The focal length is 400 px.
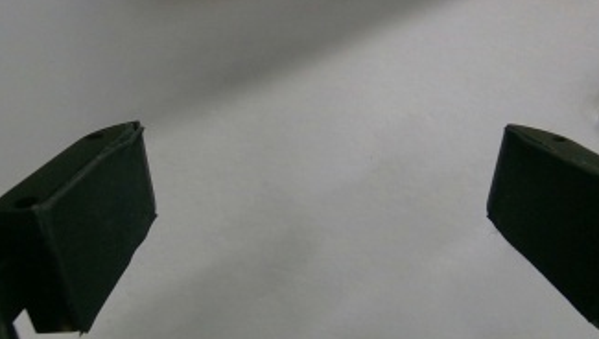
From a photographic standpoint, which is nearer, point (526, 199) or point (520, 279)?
point (526, 199)

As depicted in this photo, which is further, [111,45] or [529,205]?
[111,45]

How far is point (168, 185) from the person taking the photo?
15.6 centimetres

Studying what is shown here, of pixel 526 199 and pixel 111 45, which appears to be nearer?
pixel 526 199

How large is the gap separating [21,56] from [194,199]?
11.2cm

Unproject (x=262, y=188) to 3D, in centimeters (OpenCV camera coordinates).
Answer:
(-1.4, 0.8, 15.6)

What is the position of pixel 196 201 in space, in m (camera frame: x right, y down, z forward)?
(-0.040, 0.012, 0.153)

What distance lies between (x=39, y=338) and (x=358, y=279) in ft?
0.359

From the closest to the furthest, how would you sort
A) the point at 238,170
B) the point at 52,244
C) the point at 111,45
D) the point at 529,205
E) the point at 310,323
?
the point at 52,244, the point at 529,205, the point at 310,323, the point at 238,170, the point at 111,45

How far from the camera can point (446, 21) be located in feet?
0.650

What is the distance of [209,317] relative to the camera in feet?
0.442

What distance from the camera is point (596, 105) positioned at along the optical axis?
177 mm

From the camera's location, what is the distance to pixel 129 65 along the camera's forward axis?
0.182 m

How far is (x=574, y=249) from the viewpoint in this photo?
73 millimetres

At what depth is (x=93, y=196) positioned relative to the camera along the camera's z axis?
7.3 centimetres

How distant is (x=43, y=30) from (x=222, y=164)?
0.115 m

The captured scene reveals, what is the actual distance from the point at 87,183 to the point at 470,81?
0.541ft

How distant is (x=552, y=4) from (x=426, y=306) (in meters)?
0.170

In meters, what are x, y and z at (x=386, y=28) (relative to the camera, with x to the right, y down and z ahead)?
(0.042, -0.068, 0.195)

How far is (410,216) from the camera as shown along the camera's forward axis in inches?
6.01

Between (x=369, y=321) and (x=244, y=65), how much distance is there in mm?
121

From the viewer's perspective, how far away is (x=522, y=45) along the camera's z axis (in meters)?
0.192

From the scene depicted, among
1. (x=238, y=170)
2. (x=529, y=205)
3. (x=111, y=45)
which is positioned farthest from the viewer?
(x=111, y=45)
